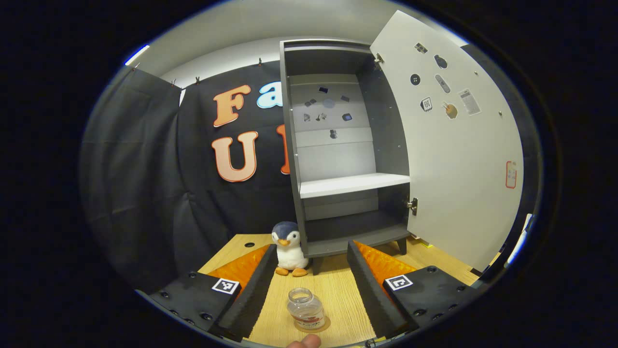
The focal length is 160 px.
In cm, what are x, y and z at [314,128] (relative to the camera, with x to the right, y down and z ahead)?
(1.2, -24.5, 66.7)

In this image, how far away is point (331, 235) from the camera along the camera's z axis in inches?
19.91

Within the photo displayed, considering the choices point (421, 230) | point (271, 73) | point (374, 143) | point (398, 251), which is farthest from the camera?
point (271, 73)

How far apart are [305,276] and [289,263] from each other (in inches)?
3.27

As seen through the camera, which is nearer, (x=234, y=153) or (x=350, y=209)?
(x=350, y=209)

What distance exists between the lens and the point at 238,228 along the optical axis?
35.19 inches

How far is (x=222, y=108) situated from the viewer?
82.6 centimetres

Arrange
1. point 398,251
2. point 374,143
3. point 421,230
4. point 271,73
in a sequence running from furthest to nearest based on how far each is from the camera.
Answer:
point 271,73
point 374,143
point 398,251
point 421,230

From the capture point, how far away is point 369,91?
564 mm

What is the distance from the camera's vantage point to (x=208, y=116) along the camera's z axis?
2.687 ft

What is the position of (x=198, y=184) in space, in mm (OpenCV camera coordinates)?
(-745, 57, 832)

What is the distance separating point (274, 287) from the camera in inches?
14.98

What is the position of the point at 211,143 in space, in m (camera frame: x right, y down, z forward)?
(-0.651, -0.242, 0.840)

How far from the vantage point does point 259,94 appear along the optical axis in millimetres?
846

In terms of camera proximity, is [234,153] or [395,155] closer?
[395,155]

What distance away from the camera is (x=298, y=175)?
17.65 inches

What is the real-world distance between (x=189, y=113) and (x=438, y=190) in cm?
139.4

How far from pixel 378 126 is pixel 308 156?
1.105 ft

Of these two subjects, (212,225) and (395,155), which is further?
(212,225)

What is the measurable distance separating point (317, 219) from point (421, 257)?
0.48 m

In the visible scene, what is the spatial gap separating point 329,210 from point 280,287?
417mm

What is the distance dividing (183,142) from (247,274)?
110.4 cm

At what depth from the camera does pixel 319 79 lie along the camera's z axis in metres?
0.64
